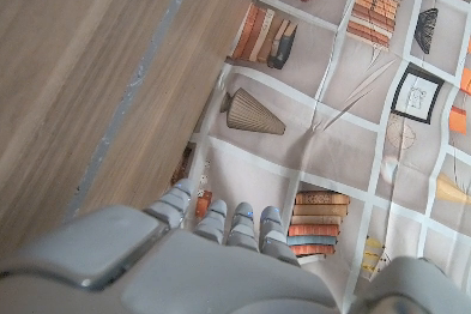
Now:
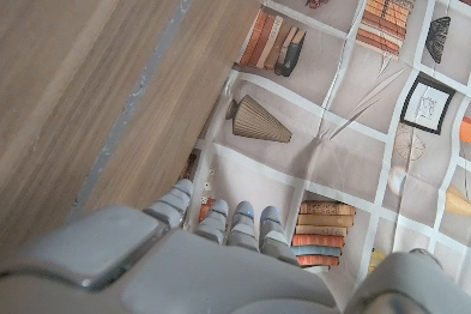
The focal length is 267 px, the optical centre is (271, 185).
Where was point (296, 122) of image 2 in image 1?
[290, 114]
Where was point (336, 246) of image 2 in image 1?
[331, 234]
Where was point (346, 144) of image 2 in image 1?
[340, 135]
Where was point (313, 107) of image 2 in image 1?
[306, 99]
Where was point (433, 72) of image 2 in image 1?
[422, 63]
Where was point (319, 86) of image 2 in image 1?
[311, 79]
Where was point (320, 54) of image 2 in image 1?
[312, 47]
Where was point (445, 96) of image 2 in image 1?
[434, 86]
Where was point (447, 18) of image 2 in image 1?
[435, 10]
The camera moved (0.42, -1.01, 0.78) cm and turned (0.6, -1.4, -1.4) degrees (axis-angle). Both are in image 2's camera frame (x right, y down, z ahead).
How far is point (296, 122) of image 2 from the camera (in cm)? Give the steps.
Same point in image 1: (290, 114)
Lens distortion: small, but non-square pixels can throw off triangulation
Depth by eye ≈ 55.1 cm
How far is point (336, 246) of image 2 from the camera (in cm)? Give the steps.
Same point in image 1: (331, 234)
Lens distortion: small, but non-square pixels can throw off triangulation
Depth by eye ≈ 52.3 cm
